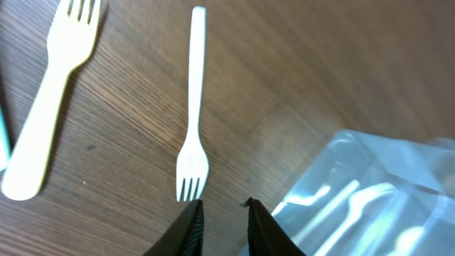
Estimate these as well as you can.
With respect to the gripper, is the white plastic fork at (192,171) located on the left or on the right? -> Left.
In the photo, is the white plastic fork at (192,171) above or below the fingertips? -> Above.
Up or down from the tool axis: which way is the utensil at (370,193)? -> Down.
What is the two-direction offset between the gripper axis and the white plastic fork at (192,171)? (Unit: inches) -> Left: 1.3 in, down: 2.3 in.
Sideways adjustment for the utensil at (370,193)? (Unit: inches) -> Right: 7.3 in.
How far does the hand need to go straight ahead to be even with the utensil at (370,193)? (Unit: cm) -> About 16.1 cm.
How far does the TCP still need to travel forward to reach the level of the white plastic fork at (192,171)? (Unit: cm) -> About 10.5 cm.
